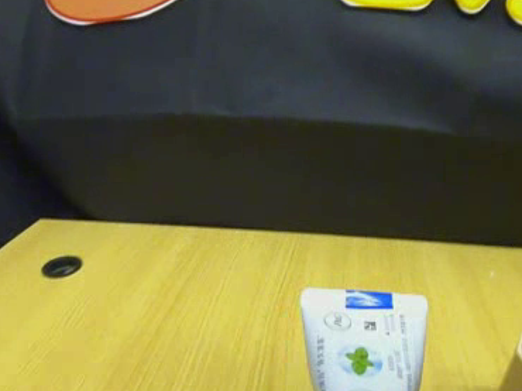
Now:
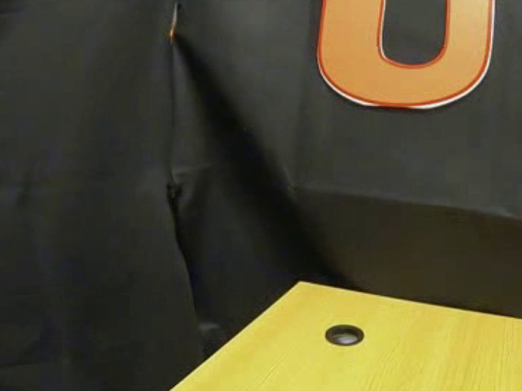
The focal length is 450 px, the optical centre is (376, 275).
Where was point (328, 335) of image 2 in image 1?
[45, 268]
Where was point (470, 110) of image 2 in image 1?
[188, 13]
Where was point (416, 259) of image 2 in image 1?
[139, 179]
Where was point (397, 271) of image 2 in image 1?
[122, 196]
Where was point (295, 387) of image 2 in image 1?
out of view
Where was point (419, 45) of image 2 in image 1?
out of view
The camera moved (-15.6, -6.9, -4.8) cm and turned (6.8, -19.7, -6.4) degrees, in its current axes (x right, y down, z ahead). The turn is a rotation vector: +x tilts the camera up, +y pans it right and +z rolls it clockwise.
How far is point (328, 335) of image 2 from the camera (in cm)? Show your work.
In image 1: (45, 268)
Lens distortion: too large to triangulate
Depth: about 55.9 cm
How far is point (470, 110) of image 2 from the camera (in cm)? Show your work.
In image 1: (188, 13)
Lens distortion: too large to triangulate
Depth: about 54.5 cm
